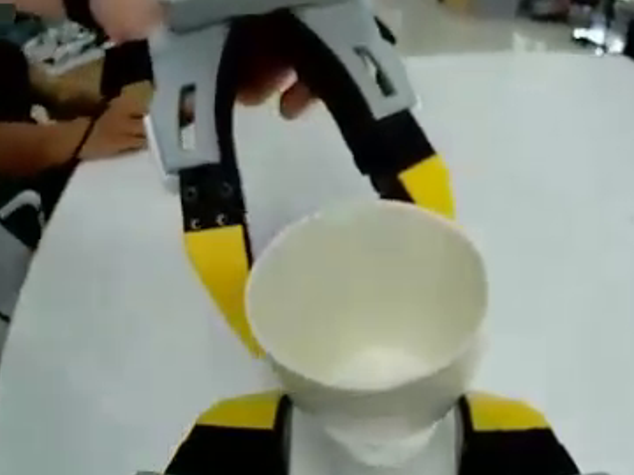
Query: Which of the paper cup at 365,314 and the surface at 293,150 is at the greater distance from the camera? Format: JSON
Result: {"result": "surface at 293,150"}
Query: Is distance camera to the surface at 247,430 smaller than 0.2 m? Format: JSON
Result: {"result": true}
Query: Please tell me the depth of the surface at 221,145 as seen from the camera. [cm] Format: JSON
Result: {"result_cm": 13.1}
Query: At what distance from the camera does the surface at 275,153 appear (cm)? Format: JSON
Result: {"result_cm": 40.2}
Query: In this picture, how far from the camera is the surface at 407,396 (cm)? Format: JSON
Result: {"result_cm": 8.5}
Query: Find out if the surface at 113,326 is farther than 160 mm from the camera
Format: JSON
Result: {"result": true}
